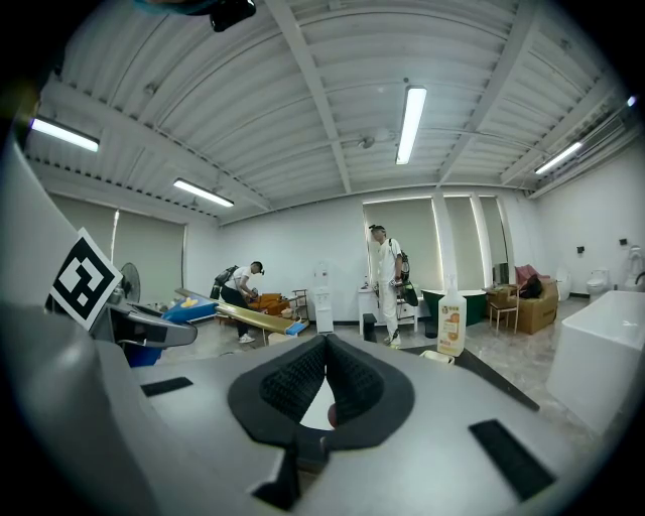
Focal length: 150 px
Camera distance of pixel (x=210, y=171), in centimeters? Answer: 195.0
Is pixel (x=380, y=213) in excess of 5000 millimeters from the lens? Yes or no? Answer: No.
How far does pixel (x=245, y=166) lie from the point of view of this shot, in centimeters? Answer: 217.8
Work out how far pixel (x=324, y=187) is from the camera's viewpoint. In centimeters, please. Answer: 319.1
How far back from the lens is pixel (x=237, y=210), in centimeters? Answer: 380.2
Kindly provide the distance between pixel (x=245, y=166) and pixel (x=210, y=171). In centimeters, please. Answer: 60.0
